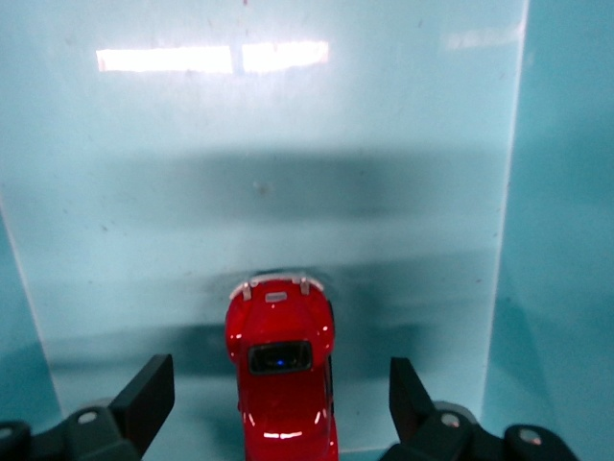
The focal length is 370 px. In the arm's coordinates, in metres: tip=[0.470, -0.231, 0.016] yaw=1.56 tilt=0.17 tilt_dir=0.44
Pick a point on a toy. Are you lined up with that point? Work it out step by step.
Toy: pixel (281, 374)
Where the gripper would land: (285, 367)
Offset right in the image ≈ -0.001 m
Offset up in the image ≈ 0.010 m
Image right, in the arm's axes = (cos(yaw), sin(yaw)) = (cos(1.56), sin(1.56)) = (0.011, 1.000)
Image up, in the arm's axes = (-sin(yaw), cos(yaw)) = (-1.000, 0.011)
Move = offset right · image right + offset up · image up = -0.001 · (0.011, 1.000) + 0.010 · (-1.000, 0.011) = (-0.010, -0.001) m
Goal = tip + move = (0.470, -0.231) + (-0.010, -0.001) = (0.460, -0.232) m
Distance to move = √((-0.010)² + (-0.001)²) = 0.010 m
Lined up (within 0.02 m)? 0.010 < 0.02, so yes
